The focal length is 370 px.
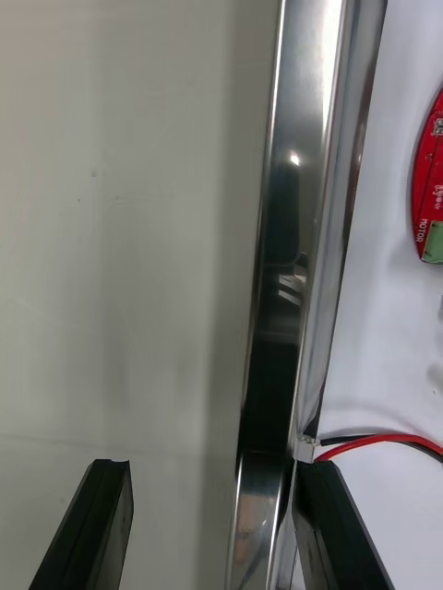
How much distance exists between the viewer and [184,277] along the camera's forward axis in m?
0.105

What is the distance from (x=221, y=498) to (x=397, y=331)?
8.2 centimetres

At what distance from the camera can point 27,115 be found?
0.098m

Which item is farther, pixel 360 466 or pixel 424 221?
pixel 360 466

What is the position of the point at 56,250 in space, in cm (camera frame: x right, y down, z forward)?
(-4.6, -1.3, 10.7)

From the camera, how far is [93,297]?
110 millimetres

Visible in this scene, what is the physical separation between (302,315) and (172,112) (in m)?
0.062

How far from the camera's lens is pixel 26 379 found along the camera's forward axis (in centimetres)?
12.0

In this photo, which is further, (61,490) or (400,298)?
(61,490)

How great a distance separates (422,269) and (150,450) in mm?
101

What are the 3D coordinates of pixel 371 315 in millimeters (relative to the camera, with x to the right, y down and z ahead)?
(43, 6, 100)

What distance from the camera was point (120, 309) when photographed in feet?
0.360

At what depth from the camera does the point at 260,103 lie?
0.090 m

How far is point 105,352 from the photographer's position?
0.375 feet

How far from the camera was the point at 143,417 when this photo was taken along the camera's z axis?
0.393 feet

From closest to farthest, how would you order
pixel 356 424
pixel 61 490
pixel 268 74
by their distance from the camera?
pixel 268 74 < pixel 356 424 < pixel 61 490

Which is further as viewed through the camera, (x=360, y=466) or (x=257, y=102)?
(x=360, y=466)

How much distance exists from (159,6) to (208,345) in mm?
89

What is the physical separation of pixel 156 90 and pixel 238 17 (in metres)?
0.026

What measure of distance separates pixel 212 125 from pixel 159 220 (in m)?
0.028

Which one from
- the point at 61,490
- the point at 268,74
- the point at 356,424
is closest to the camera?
the point at 268,74

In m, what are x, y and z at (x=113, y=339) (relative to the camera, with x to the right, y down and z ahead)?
(-0.031, 0.014, 0.113)

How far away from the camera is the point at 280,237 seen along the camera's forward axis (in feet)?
0.226
